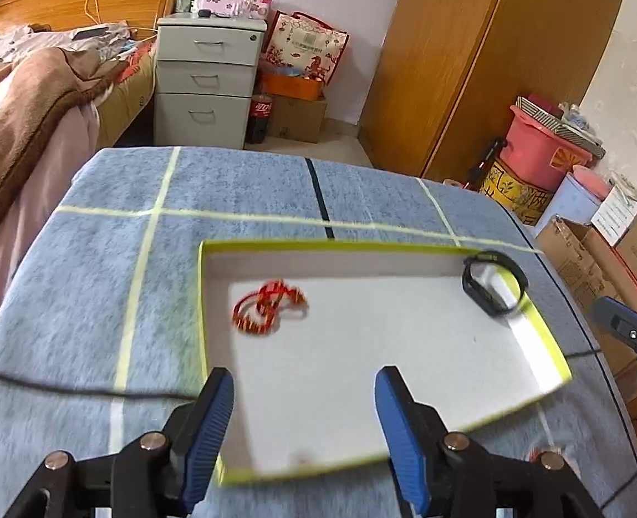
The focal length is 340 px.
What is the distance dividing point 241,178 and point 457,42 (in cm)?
101.4

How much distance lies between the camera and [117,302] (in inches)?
7.80

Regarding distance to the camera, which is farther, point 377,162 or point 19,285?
point 377,162

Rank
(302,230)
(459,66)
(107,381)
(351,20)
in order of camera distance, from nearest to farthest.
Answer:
(107,381)
(302,230)
(459,66)
(351,20)

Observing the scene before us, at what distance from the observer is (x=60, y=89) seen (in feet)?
1.631

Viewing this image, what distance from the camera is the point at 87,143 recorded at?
1.920ft

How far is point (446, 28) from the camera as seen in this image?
3.137 feet

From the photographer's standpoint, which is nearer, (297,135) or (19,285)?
(19,285)

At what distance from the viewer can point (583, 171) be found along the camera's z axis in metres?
0.837

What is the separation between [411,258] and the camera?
0.284m

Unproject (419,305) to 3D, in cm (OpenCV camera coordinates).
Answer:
(8.4, 3.7, 27.2)

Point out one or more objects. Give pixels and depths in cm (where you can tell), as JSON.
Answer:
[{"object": "red bracelet", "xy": [266, 308]}, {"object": "blue blanket", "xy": [86, 294], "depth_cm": 19.4}, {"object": "tray", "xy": [204, 305]}]

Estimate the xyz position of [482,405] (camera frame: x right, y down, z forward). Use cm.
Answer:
(12.2, 10.5, 21.4)

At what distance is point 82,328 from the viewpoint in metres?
0.176

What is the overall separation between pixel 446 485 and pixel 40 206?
629mm

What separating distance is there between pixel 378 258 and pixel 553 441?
0.221m

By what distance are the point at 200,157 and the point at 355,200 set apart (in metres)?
0.177

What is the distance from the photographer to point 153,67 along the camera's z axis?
1.023 m
